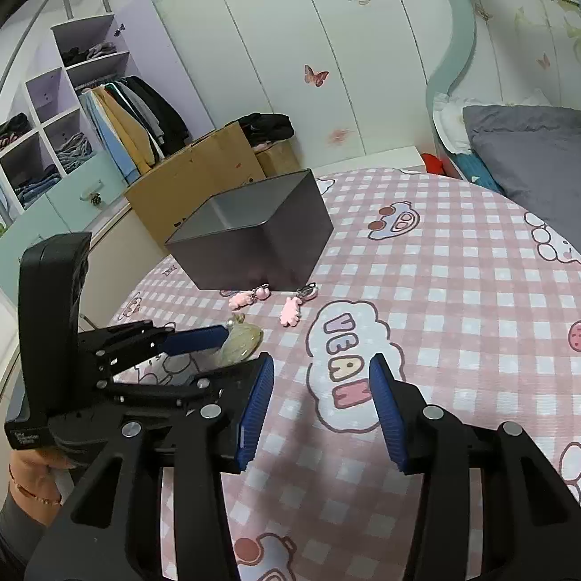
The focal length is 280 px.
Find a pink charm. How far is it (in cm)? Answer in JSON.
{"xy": [289, 317], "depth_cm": 20.1}
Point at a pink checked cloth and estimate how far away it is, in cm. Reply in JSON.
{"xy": [433, 273], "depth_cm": 18.8}
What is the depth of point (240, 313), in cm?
23.3
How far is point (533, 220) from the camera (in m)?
0.19
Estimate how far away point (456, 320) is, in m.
0.15
